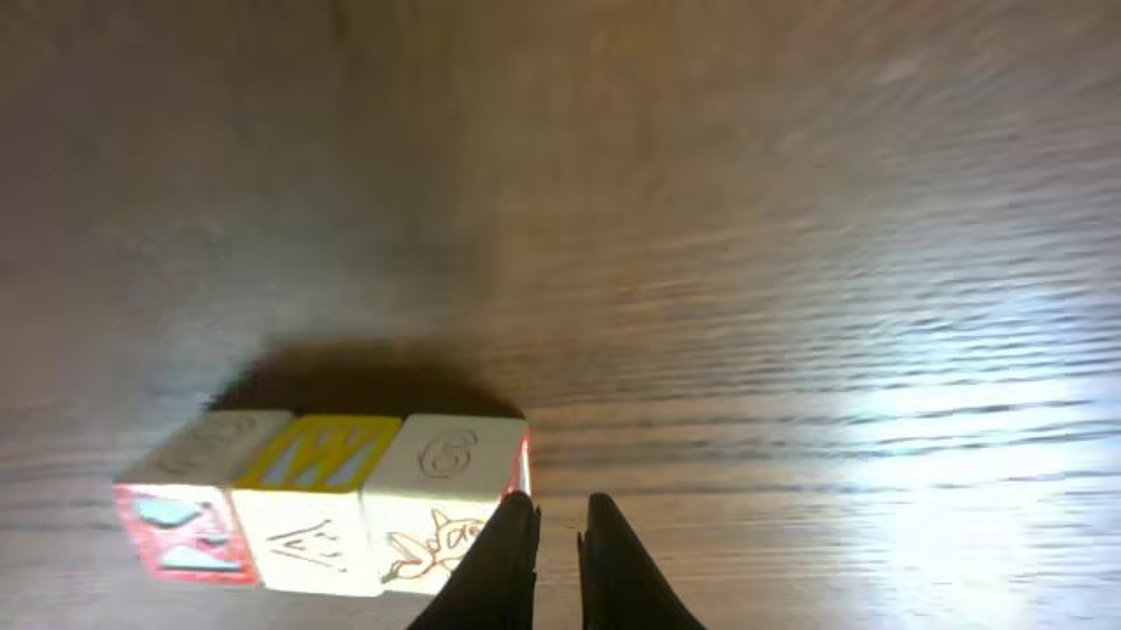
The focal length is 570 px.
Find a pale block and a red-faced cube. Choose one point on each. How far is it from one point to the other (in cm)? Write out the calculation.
Pale block: pixel (298, 501), depth ≈ 12.4 cm
Red-faced cube: pixel (172, 489), depth ≈ 12.9 cm
Difference across the image ≈ 3.2 cm
Depth difference = 12.9 − 12.4 = 0.5 cm
Total distance = √(difference across the image² + depth difference²) = √(3.2² + 0.5²) = 3.2 cm
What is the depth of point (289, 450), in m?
0.14
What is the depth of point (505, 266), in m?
0.13
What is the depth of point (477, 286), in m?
0.13
